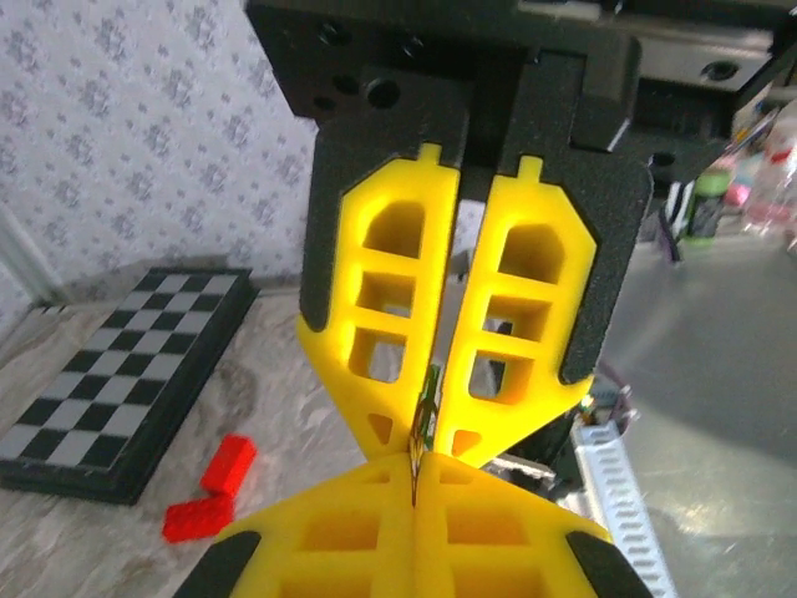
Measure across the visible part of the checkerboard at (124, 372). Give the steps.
Physical size: about 34.6 cm
Edge pixels: (55, 492), (184, 270)
Apparent size = sqrt((184 - 55)^2 + (492 - 270)^2) = 257 px
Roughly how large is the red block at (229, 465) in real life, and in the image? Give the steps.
Physical size: about 6.1 cm
Edge pixels: (216, 492), (244, 436)
Apparent size = sqrt((244 - 216)^2 + (492 - 436)^2) = 63 px
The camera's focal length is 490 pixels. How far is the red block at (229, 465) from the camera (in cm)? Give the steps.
Depth = focal length * physical size / apparent size = 490 * 6.1 / 63 = 47.4 cm
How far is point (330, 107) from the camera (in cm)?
11.2
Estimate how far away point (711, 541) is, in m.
0.427
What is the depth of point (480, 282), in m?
0.085
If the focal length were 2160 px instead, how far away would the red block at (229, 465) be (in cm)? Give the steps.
Depth = focal length * physical size / apparent size = 2160 * 6.1 / 63 = 209.1 cm
